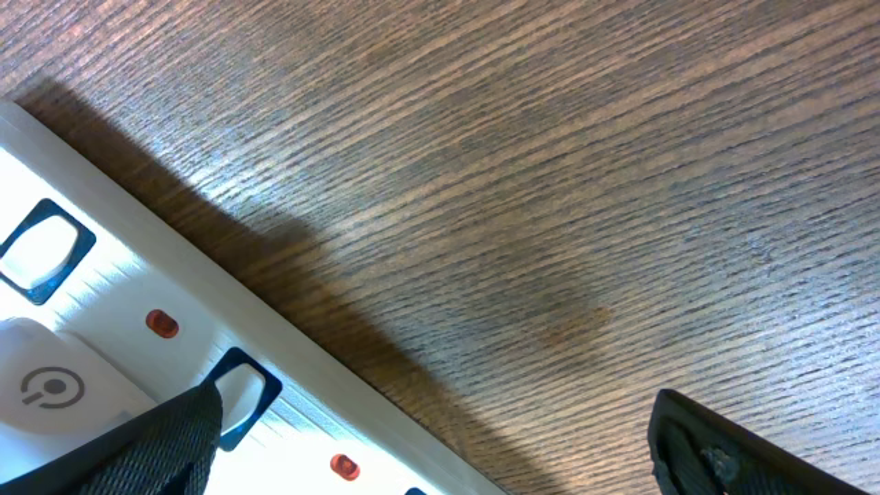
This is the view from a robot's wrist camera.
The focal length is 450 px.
The lateral offset of the switch located at (35, 259) from the gripper fingertips is 9.0 cm to the left.
Moving straight along its axis, the tool tip reaches the level of the switch located at (35, 259) after 1.6 cm.
To bring the jaws onto the switch located at (35, 259) vertically in the wrist view, the gripper should travel 2.7 cm up.
